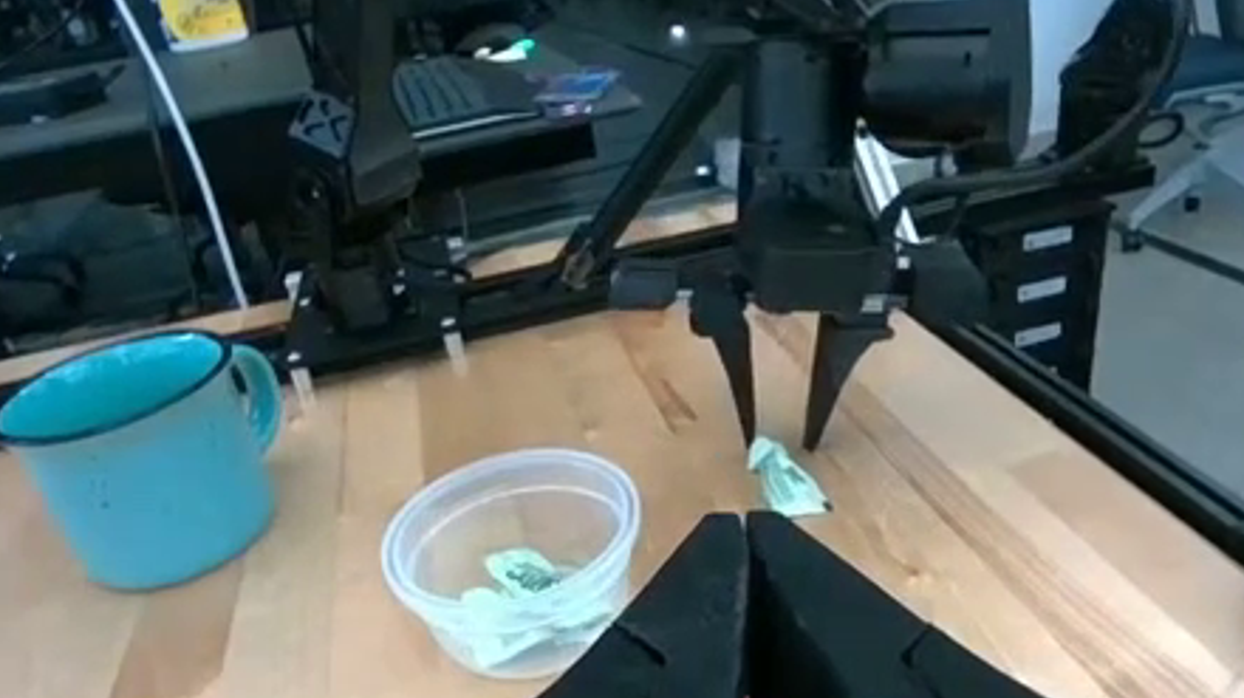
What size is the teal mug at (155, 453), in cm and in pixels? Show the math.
Real span ≈ 13.8 cm
Edges: (58, 519), (273, 373)
Apparent span = √((273 − 58)² + (519 − 373)²) = 260 px
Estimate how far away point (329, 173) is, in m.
0.583
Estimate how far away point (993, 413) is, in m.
0.500
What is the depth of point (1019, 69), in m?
0.377
